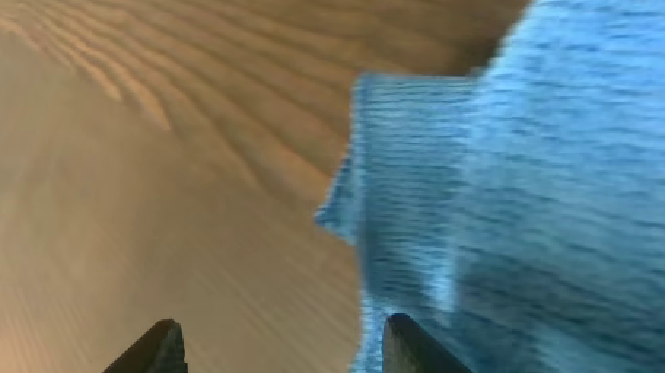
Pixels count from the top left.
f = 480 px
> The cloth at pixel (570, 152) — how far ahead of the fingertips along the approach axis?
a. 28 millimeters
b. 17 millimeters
b. 17 millimeters
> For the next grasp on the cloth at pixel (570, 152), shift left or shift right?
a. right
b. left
a. right
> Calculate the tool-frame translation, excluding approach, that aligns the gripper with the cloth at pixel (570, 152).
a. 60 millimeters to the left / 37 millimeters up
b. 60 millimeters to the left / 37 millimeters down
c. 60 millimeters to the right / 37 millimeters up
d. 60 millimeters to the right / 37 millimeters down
c. 60 millimeters to the right / 37 millimeters up
